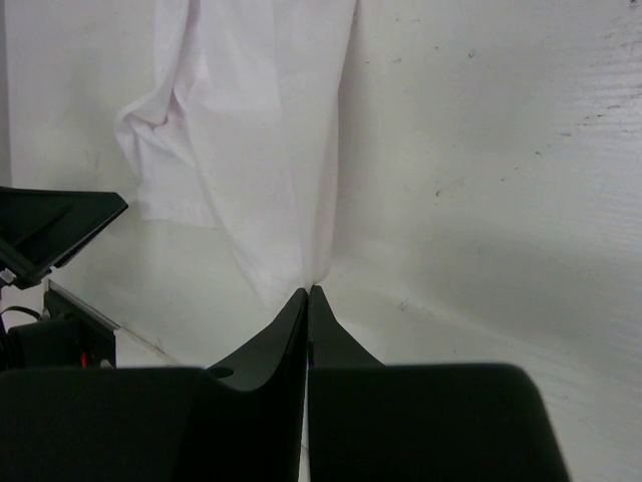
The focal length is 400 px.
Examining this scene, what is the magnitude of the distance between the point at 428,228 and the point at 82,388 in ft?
0.58

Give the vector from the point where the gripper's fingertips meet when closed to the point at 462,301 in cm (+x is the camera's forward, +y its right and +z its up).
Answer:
(3.8, 7.2, -0.8)

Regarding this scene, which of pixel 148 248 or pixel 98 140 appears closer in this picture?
pixel 148 248

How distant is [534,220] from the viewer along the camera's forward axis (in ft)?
0.54

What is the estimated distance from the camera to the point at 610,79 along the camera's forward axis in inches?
5.74

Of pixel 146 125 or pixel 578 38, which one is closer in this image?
pixel 578 38

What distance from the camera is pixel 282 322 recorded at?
0.356 feet

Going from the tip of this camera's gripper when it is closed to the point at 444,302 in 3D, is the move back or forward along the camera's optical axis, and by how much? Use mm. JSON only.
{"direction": "forward", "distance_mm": 44}

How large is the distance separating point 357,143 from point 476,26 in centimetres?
7.7

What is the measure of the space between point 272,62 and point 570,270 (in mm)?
192

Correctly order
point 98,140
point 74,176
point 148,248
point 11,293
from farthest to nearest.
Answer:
point 11,293 → point 74,176 → point 98,140 → point 148,248

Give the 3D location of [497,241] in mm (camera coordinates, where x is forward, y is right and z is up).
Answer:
(176, 78, 1)

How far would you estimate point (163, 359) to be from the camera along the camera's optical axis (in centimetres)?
35.6

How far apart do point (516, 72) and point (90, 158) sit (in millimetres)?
414

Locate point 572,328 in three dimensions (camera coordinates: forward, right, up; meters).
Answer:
(0.161, 0.103, -0.035)

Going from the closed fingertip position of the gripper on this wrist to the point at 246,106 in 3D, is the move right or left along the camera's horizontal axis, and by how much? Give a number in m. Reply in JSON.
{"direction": "left", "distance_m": 0.044}

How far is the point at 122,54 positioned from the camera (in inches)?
14.09

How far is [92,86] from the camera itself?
0.40m

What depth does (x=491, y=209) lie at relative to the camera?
176 mm

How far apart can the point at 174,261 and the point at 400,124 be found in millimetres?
228

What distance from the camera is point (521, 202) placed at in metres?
0.17

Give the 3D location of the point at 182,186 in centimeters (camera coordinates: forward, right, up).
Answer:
(31.9, -11.4, 4.7)

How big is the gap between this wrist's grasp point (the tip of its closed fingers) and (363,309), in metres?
0.08

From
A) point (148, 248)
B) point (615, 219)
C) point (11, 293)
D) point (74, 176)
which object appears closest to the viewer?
point (615, 219)

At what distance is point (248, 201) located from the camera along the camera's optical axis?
25.9 centimetres

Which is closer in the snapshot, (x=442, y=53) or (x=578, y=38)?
(x=578, y=38)

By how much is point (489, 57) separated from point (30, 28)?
57.3cm
